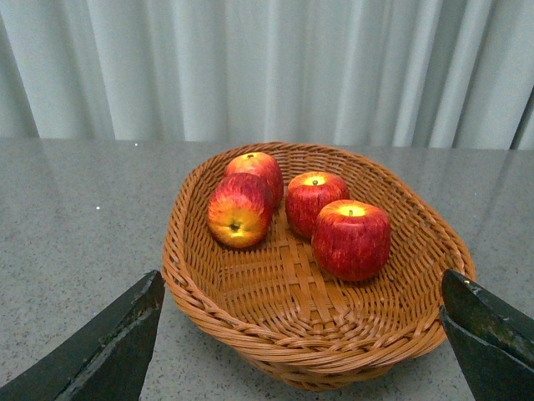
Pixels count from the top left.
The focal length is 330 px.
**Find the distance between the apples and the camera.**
The camera is 27.4 centimeters from the apples.

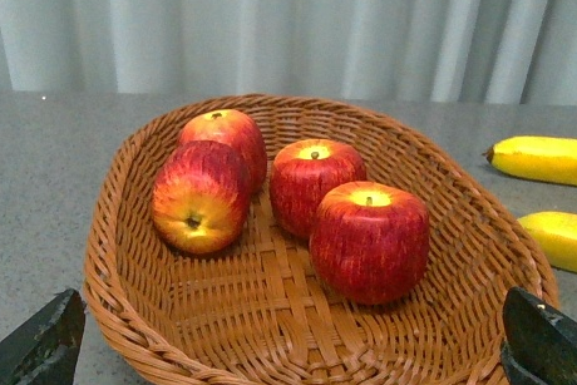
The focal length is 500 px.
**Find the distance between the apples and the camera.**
The camera is 27.1 centimeters from the apples.

